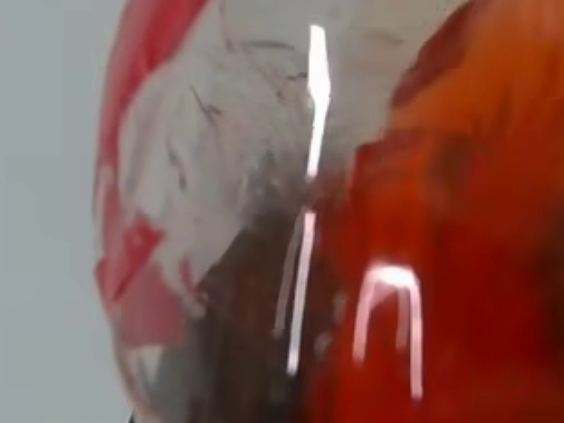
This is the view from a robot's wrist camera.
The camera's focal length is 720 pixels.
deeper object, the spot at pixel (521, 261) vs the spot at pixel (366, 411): spot at pixel (521, 261)
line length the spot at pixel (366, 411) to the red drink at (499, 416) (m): 0.013
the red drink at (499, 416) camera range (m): 0.069
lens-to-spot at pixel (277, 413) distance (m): 0.071
